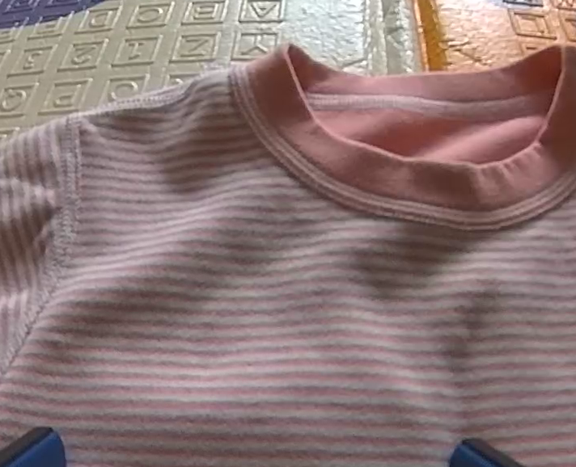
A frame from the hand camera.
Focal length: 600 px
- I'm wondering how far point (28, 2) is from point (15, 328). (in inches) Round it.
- 8 inches
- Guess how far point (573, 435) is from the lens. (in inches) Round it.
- 5 inches
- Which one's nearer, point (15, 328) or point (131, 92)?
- point (15, 328)
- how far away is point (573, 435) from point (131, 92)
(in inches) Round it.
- 8 inches
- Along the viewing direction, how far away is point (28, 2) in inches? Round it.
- 11 inches
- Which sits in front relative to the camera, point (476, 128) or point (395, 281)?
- point (395, 281)
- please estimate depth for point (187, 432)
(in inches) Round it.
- 6 inches
